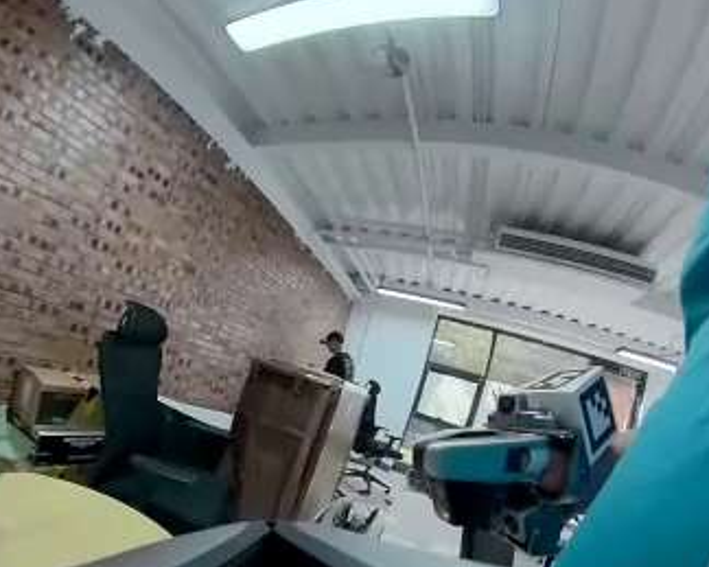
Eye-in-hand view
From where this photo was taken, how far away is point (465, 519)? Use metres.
Around 0.209m
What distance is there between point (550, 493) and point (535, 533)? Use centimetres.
Around 3.3cm
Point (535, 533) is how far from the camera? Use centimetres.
Around 20.0cm
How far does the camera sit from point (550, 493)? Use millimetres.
Around 207mm
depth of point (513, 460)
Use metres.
Around 0.206m
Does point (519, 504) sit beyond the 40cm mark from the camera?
No
